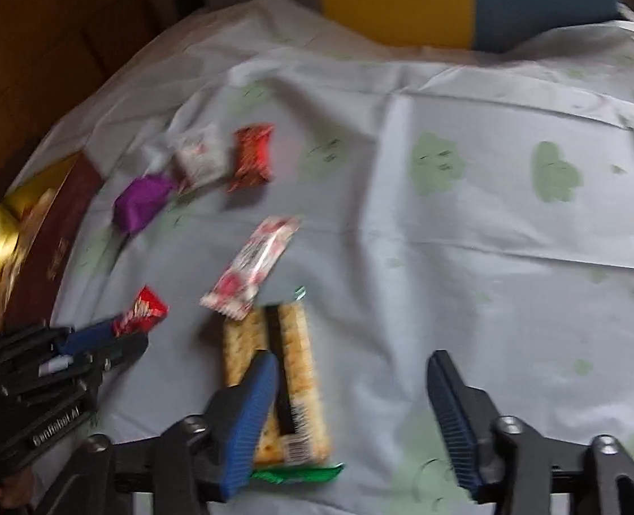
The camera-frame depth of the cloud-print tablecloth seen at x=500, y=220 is 8 inches.
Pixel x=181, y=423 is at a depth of 3 inches.
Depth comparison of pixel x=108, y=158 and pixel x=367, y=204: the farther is pixel x=108, y=158.
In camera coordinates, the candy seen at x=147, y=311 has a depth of 9 inches.
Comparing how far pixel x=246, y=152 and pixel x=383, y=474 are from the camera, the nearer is pixel x=383, y=474.
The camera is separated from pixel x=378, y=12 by 27 inches.
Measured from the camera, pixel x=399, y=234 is 9 inches away.
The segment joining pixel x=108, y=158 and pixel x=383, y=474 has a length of 18 inches.
